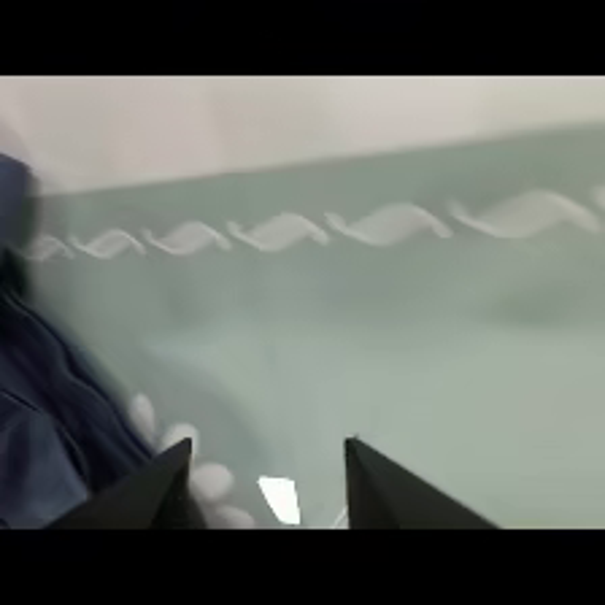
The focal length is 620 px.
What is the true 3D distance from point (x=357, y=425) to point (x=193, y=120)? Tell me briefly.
I get 11.2 centimetres.
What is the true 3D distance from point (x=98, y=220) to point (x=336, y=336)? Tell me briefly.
I get 10.3 centimetres.
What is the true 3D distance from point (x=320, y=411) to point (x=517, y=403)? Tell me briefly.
I get 6.4 centimetres.
